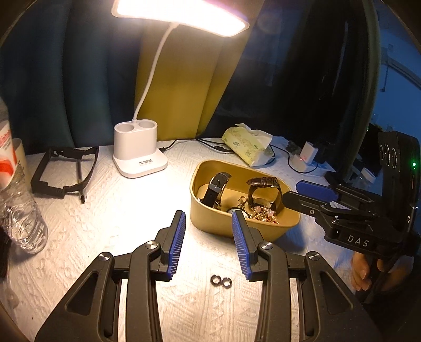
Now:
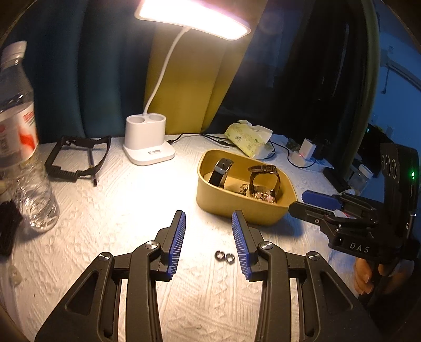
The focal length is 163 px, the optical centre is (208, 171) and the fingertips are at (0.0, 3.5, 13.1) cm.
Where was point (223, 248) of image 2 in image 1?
[219, 272]
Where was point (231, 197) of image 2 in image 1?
[227, 217]
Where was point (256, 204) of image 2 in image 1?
[256, 223]
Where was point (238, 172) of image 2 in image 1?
[236, 184]
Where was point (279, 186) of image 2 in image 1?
[280, 198]
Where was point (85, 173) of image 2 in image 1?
[72, 189]
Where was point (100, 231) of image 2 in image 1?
[89, 254]
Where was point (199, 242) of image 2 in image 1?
[193, 265]
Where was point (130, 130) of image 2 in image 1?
[119, 140]
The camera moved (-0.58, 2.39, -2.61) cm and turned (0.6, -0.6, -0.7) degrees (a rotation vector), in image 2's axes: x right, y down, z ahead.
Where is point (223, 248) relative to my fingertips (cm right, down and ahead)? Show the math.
In image 1: (219, 272)
Lens distortion: too large to triangulate
Depth ≈ 19.7 cm
Right of the camera ≈ 2.0 cm
Down from the camera ≈ 10.2 cm
Offset = (right, down, depth) - fingertips = (2.0, 10.2, 19.7) - (0.0, 3.5, 13.1) = (2.0, 6.7, 6.6) cm
Would closing now pinch that exact spot? no
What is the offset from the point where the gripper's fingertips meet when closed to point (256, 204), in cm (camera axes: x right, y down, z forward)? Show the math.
In image 1: (256, 223)
Lens distortion: too large to triangulate
Depth ≈ 21.0 cm
Right of the camera ≈ 6.5 cm
Down from the camera ≈ 4.4 cm
Offset = (right, down, depth) - fingertips = (6.5, 4.4, 21.0) - (0.0, 3.5, 13.1) = (6.5, 0.9, 7.9) cm
Would closing now pinch that exact spot? no
